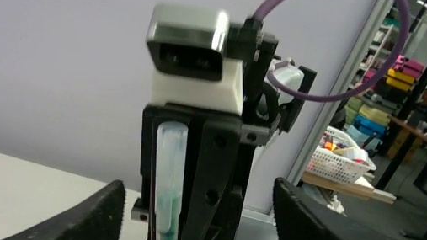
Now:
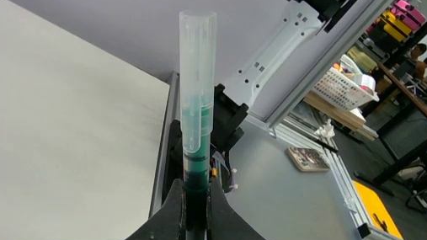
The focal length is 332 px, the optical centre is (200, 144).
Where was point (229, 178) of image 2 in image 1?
out of view
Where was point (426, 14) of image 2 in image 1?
[424, 61]
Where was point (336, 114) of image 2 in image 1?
[341, 188]
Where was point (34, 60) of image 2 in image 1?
[49, 209]
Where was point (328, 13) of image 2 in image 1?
[278, 127]
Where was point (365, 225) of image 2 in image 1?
out of view
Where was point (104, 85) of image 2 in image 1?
hidden
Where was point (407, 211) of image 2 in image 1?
out of view
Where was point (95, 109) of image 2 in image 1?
out of view
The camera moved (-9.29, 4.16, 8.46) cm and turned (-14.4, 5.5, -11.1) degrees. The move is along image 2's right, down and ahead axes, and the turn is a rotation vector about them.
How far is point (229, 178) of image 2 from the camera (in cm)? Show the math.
Match in image 1: out of view, so can't triangulate
Depth by eye ≈ 61.3 cm
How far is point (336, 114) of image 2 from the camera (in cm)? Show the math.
Match in image 1: (341, 188)
Lens distortion: small
Without the rotation = (341, 188) rotated by (14.4, -5.5, 11.1) degrees = (301, 127)
Shift in x = 301 − 336 = -35 px
Pixels from centre = 301 − 200 = 101 px
Depth = (focal length × move right − pixels from centre × move ahead) ÷ shift = (332 × (-9.29) − 101 × 8.46) ÷ (-35) = (-3084.28 − 854.46) ÷ (-35) = -3938.74 ÷ (-35) = 112.5 cm
